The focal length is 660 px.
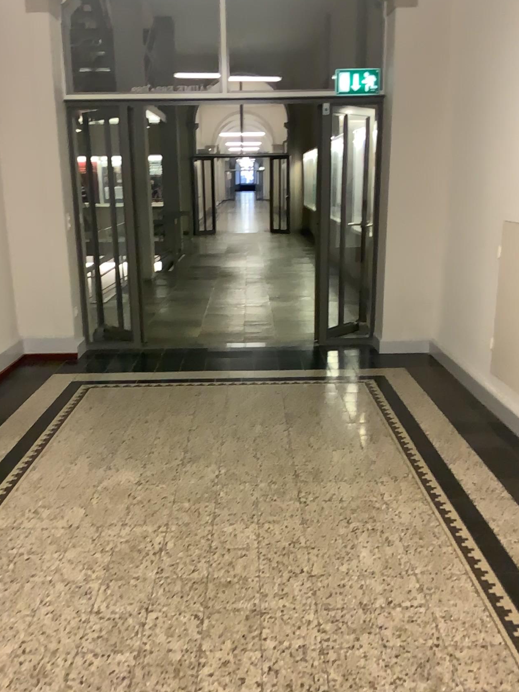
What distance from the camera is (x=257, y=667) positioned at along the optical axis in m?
2.06

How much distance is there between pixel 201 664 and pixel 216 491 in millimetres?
1189

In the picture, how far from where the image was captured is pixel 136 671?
6.72ft

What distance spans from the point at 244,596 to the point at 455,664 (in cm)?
75

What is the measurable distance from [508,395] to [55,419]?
2.83 metres

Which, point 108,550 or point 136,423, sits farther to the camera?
point 136,423

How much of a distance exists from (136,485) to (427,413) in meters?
1.94

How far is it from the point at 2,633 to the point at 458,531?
1.84 metres

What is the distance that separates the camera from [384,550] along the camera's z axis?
2707mm

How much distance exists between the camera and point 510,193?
3.99m

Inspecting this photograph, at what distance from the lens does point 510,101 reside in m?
3.90

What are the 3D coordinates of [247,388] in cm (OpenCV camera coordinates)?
(-9, 31, 471)

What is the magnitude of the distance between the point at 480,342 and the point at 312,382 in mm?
1200

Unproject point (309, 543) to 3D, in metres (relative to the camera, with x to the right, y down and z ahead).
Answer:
(0.21, 0.83, 2.76)

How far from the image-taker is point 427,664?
2.07 m

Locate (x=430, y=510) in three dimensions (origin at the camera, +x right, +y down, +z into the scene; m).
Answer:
(0.79, 0.75, 3.03)

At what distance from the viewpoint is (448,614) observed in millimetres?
2300

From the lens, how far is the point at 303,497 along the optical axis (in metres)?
3.17

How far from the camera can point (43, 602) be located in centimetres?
237
